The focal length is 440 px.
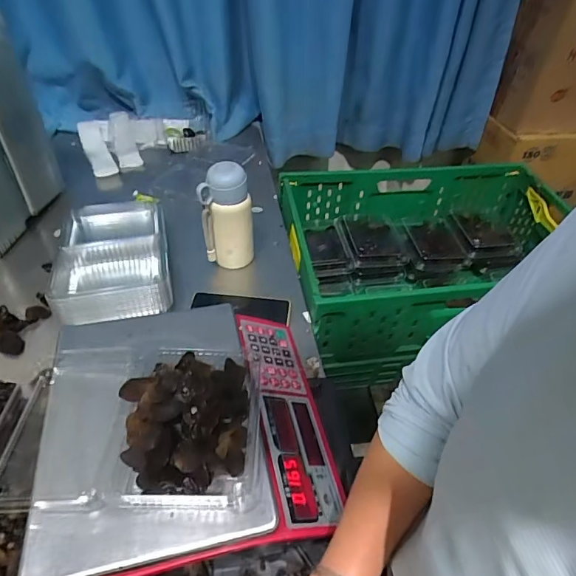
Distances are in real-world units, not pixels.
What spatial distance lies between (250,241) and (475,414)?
0.574 metres

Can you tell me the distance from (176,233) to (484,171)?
2.411ft

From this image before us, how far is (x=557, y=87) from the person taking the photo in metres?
1.137

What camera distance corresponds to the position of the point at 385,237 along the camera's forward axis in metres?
1.009

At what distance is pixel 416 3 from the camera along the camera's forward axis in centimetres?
107.9

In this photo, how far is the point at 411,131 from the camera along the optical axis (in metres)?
1.272

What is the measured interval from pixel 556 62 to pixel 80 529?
4.417 ft

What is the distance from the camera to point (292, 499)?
0.454m

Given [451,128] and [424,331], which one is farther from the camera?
[451,128]

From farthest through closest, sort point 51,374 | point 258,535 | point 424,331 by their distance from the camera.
point 424,331 → point 51,374 → point 258,535

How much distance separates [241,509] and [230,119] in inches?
42.12

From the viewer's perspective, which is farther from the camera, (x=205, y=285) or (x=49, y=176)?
(x=49, y=176)

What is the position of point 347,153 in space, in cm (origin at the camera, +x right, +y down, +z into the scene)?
(19.0, -43.1, 139.9)

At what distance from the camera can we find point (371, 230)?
41.06 inches

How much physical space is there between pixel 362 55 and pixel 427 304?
2.411ft

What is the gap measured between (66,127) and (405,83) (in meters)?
0.984

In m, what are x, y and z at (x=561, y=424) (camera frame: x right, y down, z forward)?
(0.137, 0.068, 0.220)

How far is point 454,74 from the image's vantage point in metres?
1.178

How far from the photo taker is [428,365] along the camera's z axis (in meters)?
0.388

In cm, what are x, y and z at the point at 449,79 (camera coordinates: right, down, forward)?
(43.6, -56.4, 118.3)

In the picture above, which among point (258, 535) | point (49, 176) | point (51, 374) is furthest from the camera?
point (49, 176)

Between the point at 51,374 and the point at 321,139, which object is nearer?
the point at 51,374

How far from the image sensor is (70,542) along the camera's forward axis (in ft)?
1.242
